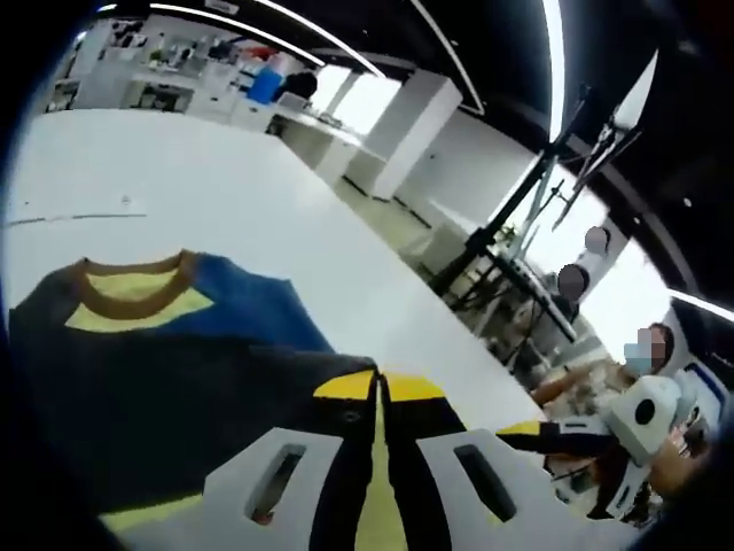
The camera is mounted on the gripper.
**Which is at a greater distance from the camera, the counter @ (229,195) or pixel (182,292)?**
The counter @ (229,195)

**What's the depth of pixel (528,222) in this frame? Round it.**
44 centimeters

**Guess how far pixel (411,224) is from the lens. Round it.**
407 centimeters

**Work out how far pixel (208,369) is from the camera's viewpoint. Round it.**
13 centimeters

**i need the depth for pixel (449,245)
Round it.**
211 centimeters

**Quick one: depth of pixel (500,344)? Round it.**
147 centimeters

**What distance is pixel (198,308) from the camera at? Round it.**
16 centimeters

